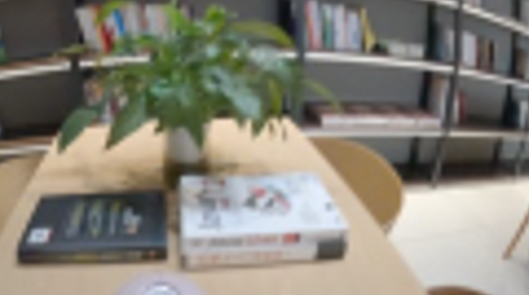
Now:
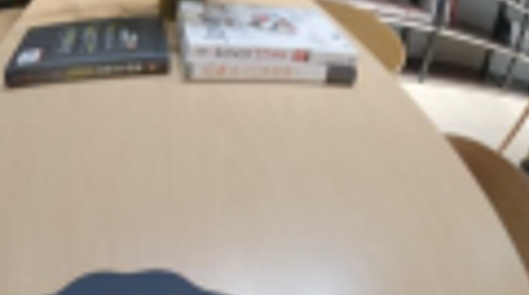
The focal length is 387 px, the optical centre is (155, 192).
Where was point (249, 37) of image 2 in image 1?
[242, 222]
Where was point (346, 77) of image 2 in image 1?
[336, 250]
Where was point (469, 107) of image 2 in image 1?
[480, 205]
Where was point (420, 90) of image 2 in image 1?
[431, 201]
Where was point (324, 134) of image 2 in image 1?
out of view
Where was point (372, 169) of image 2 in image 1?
out of view
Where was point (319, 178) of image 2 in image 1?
out of view
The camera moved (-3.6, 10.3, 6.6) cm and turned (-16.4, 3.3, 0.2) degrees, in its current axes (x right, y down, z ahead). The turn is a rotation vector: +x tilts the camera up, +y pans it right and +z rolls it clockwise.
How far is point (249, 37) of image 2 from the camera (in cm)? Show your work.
Match in image 1: (242, 222)
Lens distortion: too large to triangulate
Depth ≈ 52.3 cm
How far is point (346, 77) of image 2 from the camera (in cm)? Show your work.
Match in image 1: (336, 250)
Lens distortion: too large to triangulate
Depth ≈ 51.9 cm
